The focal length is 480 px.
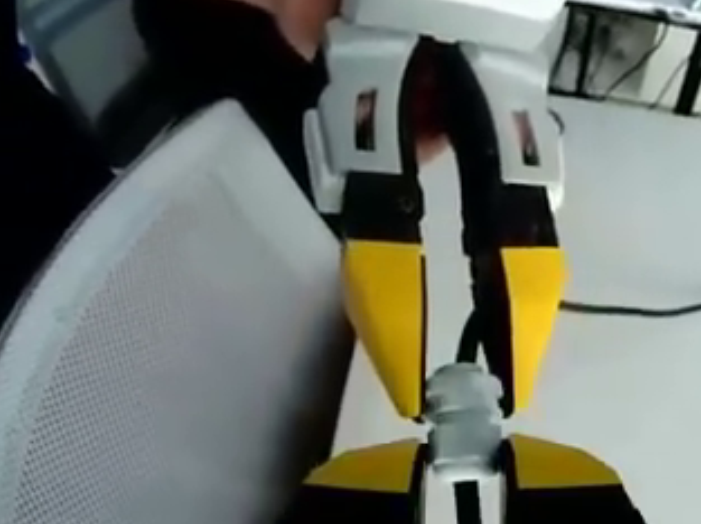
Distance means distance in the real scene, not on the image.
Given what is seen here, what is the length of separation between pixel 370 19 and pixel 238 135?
192 mm

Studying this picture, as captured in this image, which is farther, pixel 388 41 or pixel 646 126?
pixel 646 126

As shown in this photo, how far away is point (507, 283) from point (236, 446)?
0.245 meters

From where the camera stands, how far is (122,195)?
0.263 metres

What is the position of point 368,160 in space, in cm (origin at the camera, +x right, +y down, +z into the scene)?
(0.5, -3.0, 14.0)

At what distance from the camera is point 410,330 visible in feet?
0.404

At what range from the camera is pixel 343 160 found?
139 mm

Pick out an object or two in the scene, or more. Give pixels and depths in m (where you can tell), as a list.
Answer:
- gland [464,415]: 0.113 m
- white mesh chair [137,397]

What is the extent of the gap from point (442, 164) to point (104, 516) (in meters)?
0.429

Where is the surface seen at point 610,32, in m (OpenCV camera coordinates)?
(1.325, -1.202, 1.998)

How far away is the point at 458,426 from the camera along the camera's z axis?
11.2 cm

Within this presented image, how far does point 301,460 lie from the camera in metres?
0.319

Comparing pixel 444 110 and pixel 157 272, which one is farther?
pixel 157 272

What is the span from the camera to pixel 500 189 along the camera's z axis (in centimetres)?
13.9

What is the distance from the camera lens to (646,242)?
1.244 ft

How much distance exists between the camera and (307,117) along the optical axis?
0.496 feet

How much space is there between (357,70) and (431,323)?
0.796ft

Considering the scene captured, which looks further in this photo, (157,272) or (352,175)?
(157,272)
